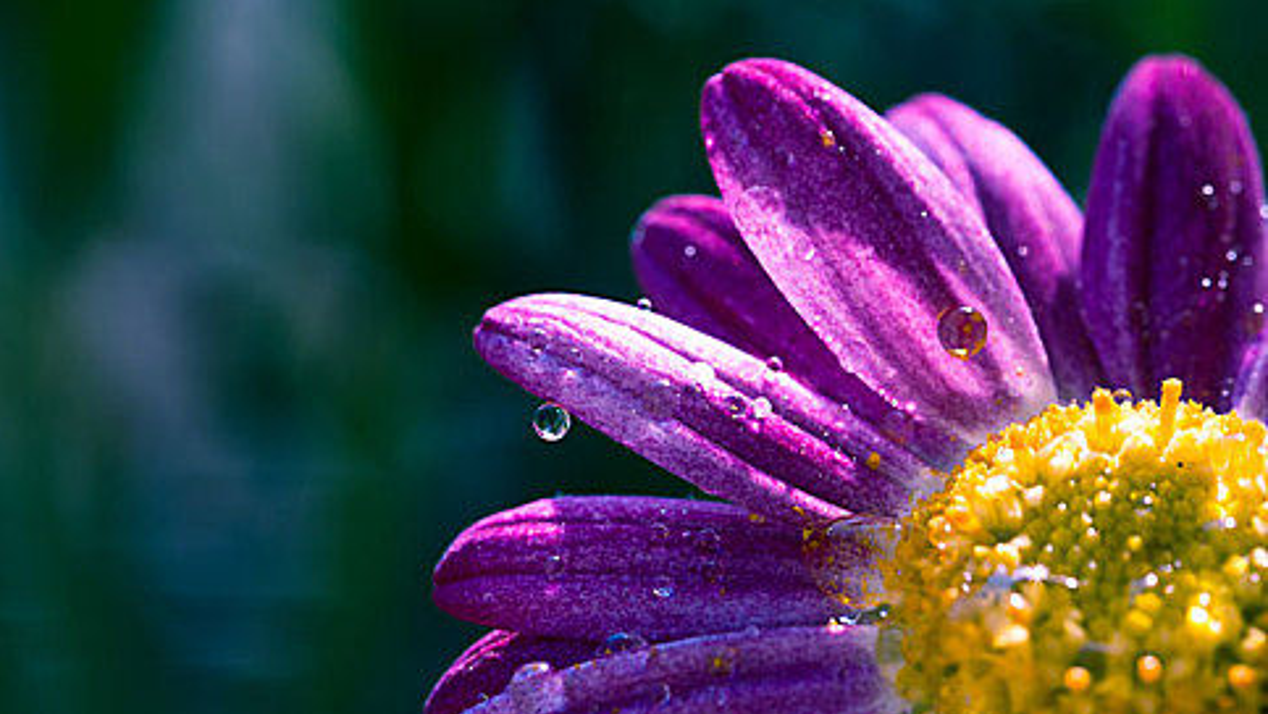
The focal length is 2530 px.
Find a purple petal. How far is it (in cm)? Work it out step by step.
Position in the image: (697, 405)
Endpoints: (486, 316), (907, 500)
Size in pixels = sqrt((907 - 486)^2 + (500 - 316)^2) = 459 px
True size ≈ 1.5 cm
Distance = focal length * true size / size in pixels = 2530 * 1.5 / 459 = 8.3 cm
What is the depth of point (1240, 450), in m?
0.08
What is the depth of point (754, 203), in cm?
8.4
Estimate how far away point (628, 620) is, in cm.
8.0
